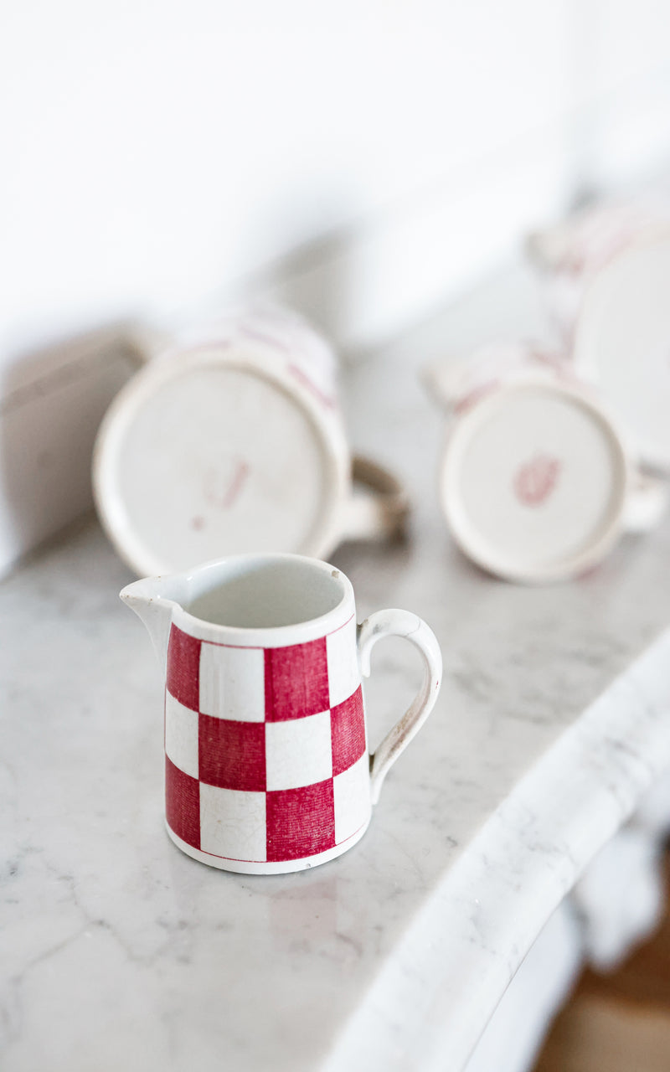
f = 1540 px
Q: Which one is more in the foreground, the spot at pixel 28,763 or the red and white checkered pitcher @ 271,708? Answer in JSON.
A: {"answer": "red and white checkered pitcher @ 271,708"}
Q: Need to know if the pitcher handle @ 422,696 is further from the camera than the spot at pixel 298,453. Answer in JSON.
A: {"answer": false}
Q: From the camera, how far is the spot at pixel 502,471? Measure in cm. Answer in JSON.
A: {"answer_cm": 72.6}
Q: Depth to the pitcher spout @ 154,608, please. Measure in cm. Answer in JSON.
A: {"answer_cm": 53.6}
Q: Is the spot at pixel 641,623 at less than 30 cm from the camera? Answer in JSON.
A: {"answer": false}
